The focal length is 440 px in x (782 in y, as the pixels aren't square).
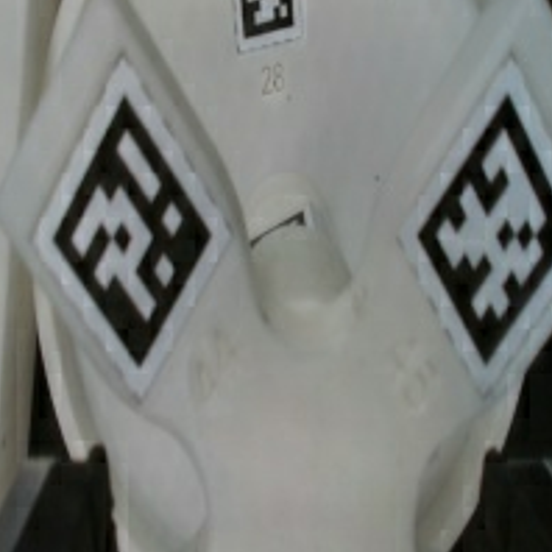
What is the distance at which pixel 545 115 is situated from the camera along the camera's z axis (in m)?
0.076

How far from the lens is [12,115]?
15.4 cm

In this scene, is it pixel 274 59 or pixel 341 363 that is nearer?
pixel 341 363

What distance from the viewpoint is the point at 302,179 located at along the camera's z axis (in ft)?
0.595

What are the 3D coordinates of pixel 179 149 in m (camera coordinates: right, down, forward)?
(-0.017, -0.012, 0.076)

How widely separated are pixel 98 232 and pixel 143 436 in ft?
0.435

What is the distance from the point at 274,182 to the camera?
0.181m

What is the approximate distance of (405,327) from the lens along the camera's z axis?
0.081 m

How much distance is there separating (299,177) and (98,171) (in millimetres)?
114

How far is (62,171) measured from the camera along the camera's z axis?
0.247 ft

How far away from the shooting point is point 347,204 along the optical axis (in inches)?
7.23

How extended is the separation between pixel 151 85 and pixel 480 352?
0.065m

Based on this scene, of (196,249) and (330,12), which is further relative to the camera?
(330,12)

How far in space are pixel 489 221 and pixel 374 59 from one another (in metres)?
0.105

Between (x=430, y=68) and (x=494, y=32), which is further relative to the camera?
(x=430, y=68)

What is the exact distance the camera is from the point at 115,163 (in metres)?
0.076

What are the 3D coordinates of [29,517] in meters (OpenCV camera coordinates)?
(-0.038, 0.021, 0.068)

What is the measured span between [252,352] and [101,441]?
0.461 ft

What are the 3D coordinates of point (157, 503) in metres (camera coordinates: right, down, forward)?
(-0.055, 0.059, 0.203)

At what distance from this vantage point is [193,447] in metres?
0.084
